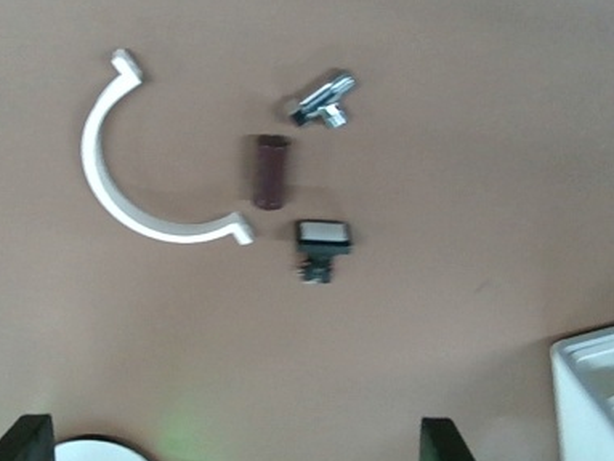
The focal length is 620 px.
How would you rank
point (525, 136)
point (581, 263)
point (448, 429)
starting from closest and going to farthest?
point (448, 429) → point (525, 136) → point (581, 263)

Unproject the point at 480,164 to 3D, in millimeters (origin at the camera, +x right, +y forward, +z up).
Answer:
(157, 572, 61)

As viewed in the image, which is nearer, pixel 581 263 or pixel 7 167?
pixel 7 167

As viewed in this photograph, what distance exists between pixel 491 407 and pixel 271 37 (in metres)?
0.485

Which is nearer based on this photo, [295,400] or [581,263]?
[581,263]

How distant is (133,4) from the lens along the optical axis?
0.480 meters

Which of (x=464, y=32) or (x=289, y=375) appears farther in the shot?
(x=289, y=375)

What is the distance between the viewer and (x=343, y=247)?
1.861ft

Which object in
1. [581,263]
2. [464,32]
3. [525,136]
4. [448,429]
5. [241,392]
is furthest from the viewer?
[241,392]

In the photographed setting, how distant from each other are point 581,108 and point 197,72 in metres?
0.335

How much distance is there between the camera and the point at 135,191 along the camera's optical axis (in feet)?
1.826

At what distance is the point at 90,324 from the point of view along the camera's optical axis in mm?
623

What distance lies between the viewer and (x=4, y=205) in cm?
55.3

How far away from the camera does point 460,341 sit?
67.2 cm

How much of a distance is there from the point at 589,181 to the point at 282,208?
288 mm

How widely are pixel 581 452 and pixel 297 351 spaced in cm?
31.6

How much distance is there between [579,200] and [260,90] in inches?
12.62

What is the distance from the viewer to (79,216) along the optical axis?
564 mm

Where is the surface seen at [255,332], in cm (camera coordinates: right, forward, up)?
(-5.4, 64.4, -10.5)

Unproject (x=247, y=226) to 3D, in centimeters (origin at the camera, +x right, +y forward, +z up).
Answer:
(-5.5, 57.6, 0.4)

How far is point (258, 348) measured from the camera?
2.145 ft

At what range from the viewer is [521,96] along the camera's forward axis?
21.46 inches

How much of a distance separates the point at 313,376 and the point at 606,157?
36.5 centimetres
